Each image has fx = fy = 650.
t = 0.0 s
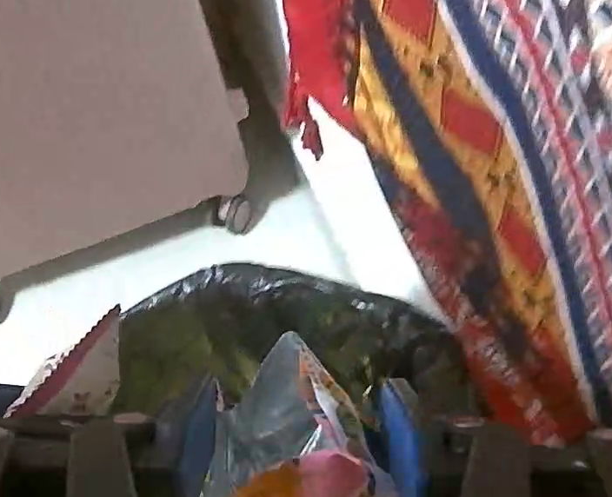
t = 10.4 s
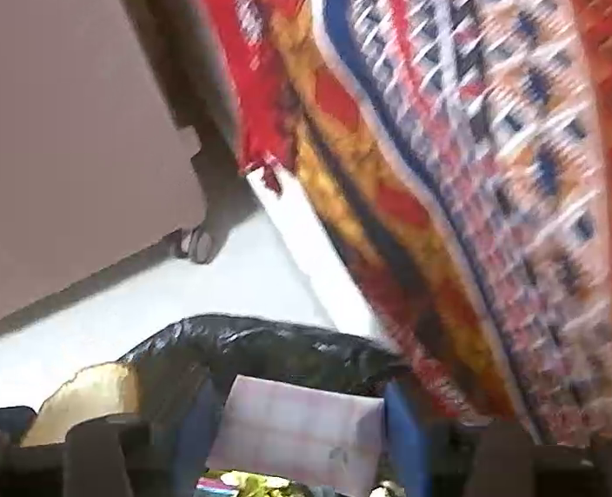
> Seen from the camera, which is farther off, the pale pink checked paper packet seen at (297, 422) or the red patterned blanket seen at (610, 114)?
the red patterned blanket
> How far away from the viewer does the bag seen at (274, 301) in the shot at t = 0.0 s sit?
402 millimeters
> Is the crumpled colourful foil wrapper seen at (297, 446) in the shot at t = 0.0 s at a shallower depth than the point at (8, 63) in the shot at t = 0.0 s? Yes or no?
yes
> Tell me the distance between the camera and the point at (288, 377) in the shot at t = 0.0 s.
135 millimeters
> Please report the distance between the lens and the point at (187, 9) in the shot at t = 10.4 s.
715 millimeters
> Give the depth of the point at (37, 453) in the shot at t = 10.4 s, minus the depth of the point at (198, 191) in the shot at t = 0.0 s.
-768 millimeters
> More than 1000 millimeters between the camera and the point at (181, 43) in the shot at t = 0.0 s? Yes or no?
no
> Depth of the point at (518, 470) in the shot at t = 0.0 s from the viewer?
79 millimeters
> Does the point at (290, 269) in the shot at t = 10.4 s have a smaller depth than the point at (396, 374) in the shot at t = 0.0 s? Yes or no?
no
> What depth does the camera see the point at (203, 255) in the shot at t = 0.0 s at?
903 millimeters
